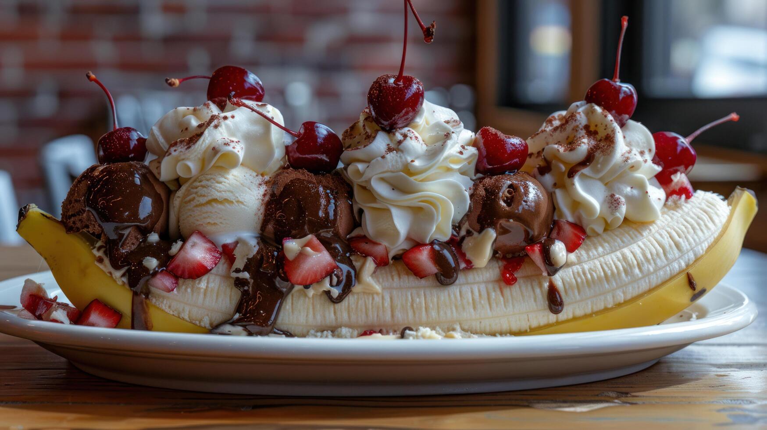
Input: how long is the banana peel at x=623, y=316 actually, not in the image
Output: I'd say 22.5 cm.
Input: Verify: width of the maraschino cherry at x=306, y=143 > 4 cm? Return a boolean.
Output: false
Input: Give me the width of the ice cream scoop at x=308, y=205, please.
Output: Looks like 2.8 cm.
